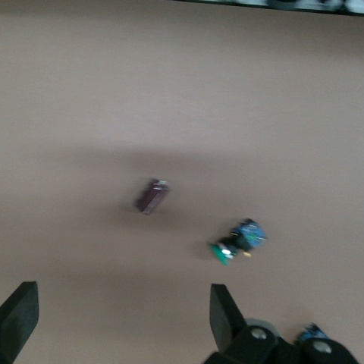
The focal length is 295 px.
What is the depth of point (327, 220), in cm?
46.1
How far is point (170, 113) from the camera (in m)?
0.44
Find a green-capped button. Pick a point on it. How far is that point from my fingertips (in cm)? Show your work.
Where the fingertips would meet: pixel (126, 289), depth ≈ 16.4 cm
Green-capped button: pixel (239, 241), depth ≈ 44.7 cm
Ahead = object depth − fingertip depth = 44.7 − 16.4 = 28.3 cm
Right of the fingertips ≈ 15.3 cm
Down from the fingertips ≈ 2.9 cm
Total distance = √(ahead² + right² + down²) = √(28.3² + 15.3² + 2.9²) = 32.3 cm
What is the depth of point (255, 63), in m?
0.43
